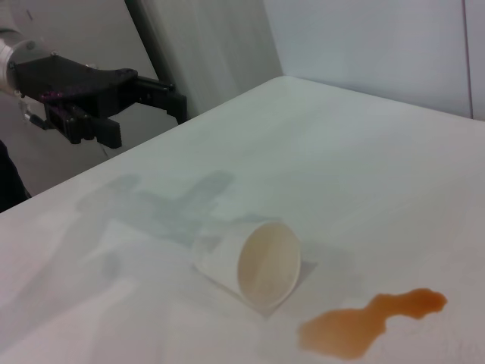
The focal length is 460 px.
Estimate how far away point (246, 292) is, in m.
0.419
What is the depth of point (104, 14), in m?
1.725
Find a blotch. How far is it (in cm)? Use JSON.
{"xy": [372, 322], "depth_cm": 36.1}
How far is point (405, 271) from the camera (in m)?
0.395
